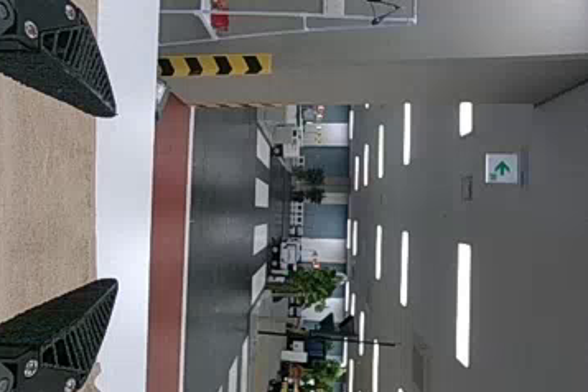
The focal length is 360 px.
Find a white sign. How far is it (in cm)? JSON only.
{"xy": [501, 162], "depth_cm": 274.4}
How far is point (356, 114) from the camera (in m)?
9.915
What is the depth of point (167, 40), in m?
2.258
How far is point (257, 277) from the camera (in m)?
7.131
